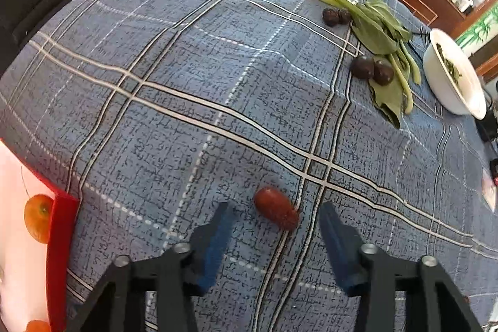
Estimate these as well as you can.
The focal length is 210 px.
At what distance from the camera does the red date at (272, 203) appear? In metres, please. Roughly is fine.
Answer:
0.12
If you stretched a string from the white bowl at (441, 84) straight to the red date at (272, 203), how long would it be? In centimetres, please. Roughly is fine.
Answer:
27
